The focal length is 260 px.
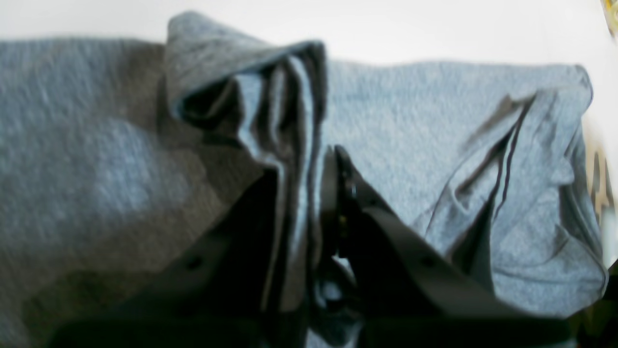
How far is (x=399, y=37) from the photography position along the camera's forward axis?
187mm

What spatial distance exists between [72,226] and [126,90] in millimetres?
66

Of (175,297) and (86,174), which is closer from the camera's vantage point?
(175,297)

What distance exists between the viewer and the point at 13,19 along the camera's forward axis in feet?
0.36

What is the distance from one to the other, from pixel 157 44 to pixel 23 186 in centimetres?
8.5

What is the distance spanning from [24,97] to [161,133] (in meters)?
0.06

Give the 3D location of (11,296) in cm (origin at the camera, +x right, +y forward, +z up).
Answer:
(-12.1, 10.2, -4.8)

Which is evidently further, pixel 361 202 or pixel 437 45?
pixel 437 45

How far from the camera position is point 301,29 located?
161 millimetres

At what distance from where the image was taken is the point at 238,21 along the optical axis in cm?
14.8

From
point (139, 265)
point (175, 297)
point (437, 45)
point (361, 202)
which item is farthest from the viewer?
point (437, 45)

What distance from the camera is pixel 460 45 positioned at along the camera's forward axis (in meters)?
0.21

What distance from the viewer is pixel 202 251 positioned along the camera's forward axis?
0.216 feet

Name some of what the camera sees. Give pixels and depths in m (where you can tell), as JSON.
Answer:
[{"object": "t-shirt", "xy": [425, 154]}, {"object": "table", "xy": [434, 29], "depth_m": 0.200}]

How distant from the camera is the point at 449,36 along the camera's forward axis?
0.675 ft

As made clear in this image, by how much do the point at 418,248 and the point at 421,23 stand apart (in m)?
0.19

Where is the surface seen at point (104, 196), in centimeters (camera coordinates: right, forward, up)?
(-9.4, 11.6, -0.9)

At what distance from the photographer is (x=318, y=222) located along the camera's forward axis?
0.09 metres
